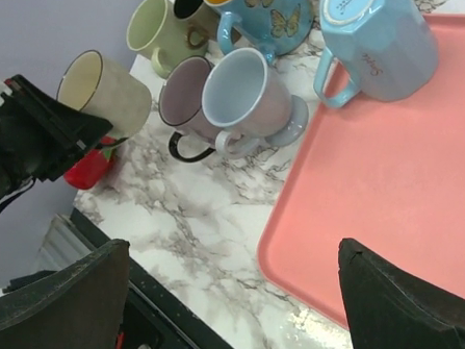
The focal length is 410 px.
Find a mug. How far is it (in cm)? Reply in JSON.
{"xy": [375, 28], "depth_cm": 32.2}
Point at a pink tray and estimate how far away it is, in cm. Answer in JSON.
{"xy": [428, 177], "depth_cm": 36.6}
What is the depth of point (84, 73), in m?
0.513
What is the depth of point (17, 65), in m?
0.642
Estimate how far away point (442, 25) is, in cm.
39.3
